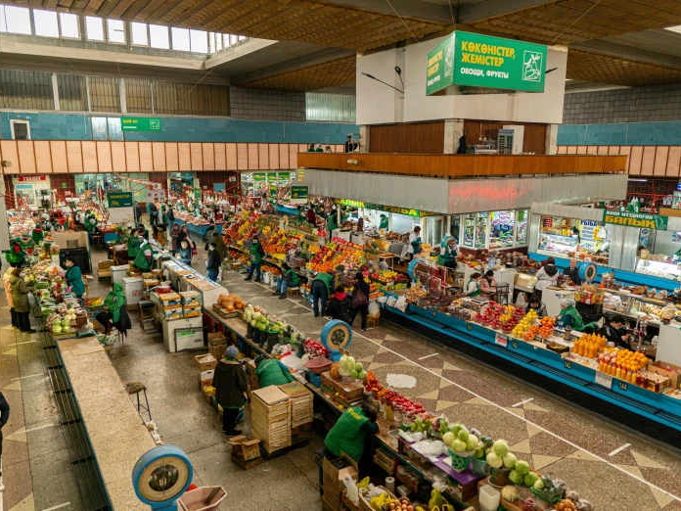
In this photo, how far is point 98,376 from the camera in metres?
7.32

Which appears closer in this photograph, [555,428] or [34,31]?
[555,428]

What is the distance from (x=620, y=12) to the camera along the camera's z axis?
11.4m

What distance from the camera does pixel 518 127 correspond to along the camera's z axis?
15633 mm

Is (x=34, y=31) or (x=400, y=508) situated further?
(x=34, y=31)

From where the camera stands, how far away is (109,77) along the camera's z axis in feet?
81.5

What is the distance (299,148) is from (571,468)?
86.7 ft

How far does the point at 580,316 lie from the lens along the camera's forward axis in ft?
33.2

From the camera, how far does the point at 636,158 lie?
2382 cm

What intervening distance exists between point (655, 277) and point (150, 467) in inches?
586

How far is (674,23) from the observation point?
476 inches

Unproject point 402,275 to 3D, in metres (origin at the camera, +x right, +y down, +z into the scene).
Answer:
(1.86, 0.60, 14.44)

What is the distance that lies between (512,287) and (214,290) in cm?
794

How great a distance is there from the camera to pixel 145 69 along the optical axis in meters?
25.0

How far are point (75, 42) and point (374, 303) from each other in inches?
787

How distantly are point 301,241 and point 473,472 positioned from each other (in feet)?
38.9

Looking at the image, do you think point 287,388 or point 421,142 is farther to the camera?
point 421,142

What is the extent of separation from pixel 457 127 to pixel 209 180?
18.2 metres

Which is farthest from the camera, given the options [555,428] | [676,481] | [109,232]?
[109,232]

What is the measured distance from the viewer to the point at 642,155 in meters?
23.6

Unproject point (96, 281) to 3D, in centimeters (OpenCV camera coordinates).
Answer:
(-846, 90, 1713)

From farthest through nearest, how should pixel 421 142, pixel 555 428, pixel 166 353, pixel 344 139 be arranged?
pixel 344 139, pixel 421 142, pixel 166 353, pixel 555 428

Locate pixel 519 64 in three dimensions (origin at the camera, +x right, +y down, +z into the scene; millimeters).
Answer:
(2744, -2938, 7391)
